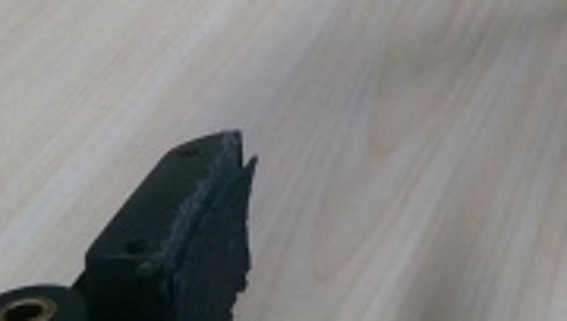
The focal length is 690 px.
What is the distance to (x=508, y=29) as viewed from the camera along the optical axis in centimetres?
22.9

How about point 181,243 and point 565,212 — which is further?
point 565,212

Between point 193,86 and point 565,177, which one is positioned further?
point 193,86

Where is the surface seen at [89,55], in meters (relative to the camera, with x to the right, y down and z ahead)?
(-0.060, -0.034, 0.225)

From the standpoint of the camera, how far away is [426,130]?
204 millimetres

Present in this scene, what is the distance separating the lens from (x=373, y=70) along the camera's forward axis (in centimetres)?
21.9

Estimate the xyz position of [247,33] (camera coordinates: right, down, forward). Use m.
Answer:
(-0.011, -0.043, 0.230)

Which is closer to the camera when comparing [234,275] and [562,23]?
[234,275]

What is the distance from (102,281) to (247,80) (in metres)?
0.15

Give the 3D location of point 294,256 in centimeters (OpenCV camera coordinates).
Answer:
(0.3, 2.5, 18.1)

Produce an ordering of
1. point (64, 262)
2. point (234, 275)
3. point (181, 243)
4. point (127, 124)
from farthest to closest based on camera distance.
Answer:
point (127, 124)
point (64, 262)
point (234, 275)
point (181, 243)

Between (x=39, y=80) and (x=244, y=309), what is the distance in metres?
0.10

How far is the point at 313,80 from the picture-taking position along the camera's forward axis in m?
0.22

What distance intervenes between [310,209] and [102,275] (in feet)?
0.38

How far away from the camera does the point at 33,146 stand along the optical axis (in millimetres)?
204

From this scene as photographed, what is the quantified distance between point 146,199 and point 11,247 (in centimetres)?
11.3

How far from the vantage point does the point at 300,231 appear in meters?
0.18

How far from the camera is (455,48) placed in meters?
0.22

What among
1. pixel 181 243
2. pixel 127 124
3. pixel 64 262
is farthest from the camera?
pixel 127 124

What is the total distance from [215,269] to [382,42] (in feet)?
0.51

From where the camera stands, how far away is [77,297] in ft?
0.24

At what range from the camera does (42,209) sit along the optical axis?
0.629 feet

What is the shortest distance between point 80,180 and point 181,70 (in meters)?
0.05
